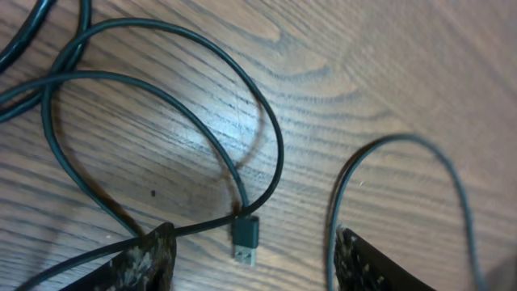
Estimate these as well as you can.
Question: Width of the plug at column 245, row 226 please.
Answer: 1.5 centimetres

